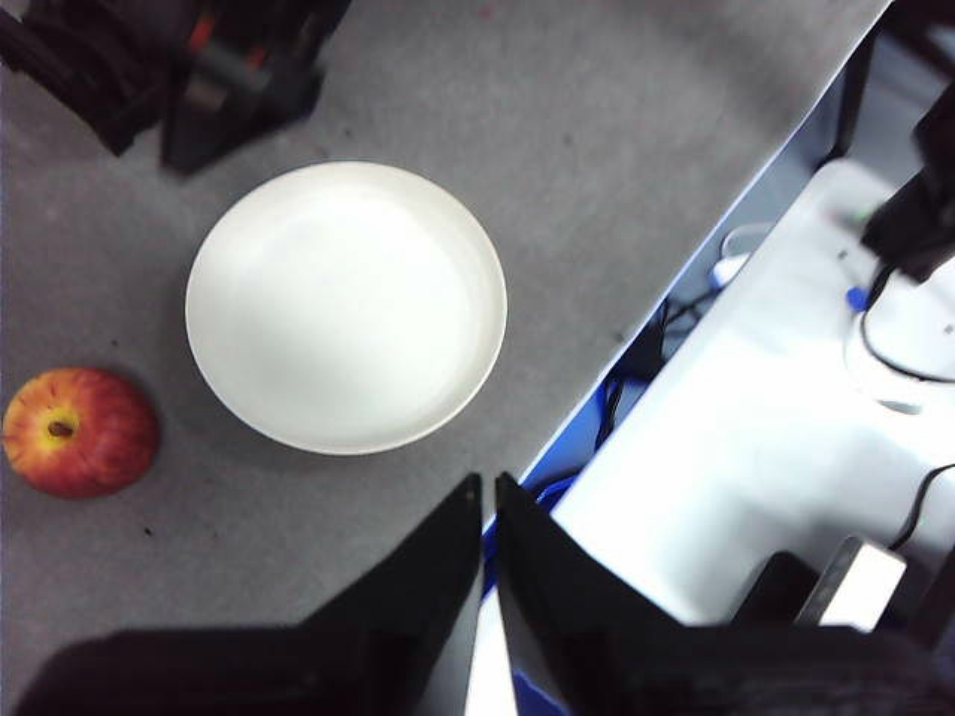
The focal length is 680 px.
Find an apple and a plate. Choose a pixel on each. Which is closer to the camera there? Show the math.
Apple: at (81, 431), depth: about 35.5 cm
Plate: at (346, 297), depth: about 44.8 cm
Compare the depths: 35.5 < 44.8
Closer: apple
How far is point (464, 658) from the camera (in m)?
0.10
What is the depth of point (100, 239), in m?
0.45
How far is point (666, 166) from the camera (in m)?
0.51
